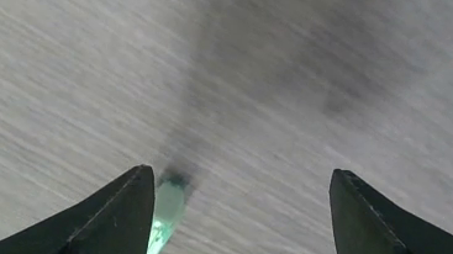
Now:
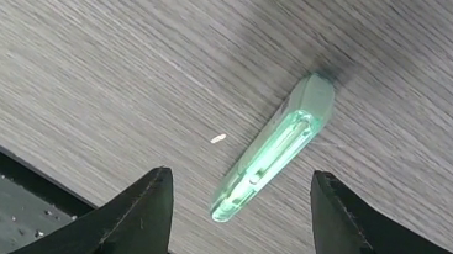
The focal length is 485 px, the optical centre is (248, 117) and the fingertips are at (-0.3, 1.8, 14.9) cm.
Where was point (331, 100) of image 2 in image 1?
[179, 205]
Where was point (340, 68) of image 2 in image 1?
[188, 174]
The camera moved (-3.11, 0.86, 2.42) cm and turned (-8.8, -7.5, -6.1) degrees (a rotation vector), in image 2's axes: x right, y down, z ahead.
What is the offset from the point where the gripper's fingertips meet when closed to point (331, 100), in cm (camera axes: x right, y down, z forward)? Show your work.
In image 1: (179, 205)
Lens distortion: small
Without the rotation = (179, 205) rotated by (8.8, 7.5, 6.1) degrees = (239, 125)
Disparity in x = 239 - 331 = -92 px
Pixels from centre = 239 - 248 = -9 px
Depth = (focal length · move right - pixels from centre · move ahead) / disparity = (485 · (-3.11) - (-9) · 2.42) / (-92) = (-1508.35 - (-21.78)) / (-92) = -1486.57 / (-92) = 16.2 cm
Right of the camera = (x - centre x) · depth / focal length = (331 - 248) · 16.2 / 485 = 2.8 cm
Down from the camera = (y - centre y) · depth / focal length = (100 - 117) · 16.2 / 485 = -0.6 cm
From the fingertips = (right, down, depth) - fingertips = (2.8, -0.6, 16.2) - (-0.3, 1.8, 14.9) = (3.1, -2.4, 1.3) cm
Is that point where the fingertips would close? no
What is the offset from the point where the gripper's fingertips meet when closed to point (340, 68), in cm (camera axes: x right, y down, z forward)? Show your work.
In image 1: (188, 174)
Lens distortion: small
Without the rotation = (188, 174) rotated by (8.8, 7.5, 6.1) degrees = (250, 96)
Disparity in x = 250 - 340 = -90 px
Pixels from centre = 250 - 248 = 2 px
Depth = (focal length · move right - pixels from centre · move ahead) / disparity = (485 · (-3.11) - 2 · 2.42) / (-90) = (-1508.35 - 4.84) / (-90) = -1513.19 / (-90) = 16.8 cm
Right of the camera = (x - centre x) · depth / focal length = (340 - 248) · 16.8 / 485 = 3.2 cm
Down from the camera = (y - centre y) · depth / focal length = (68 - 117) · 16.8 / 485 = -1.7 cm
From the fingertips = (right, down, depth) - fingertips = (3.2, -1.7, 16.8) - (-0.3, 1.8, 14.9) = (3.5, -3.5, 1.9) cm
Is that point where the fingertips would close? no
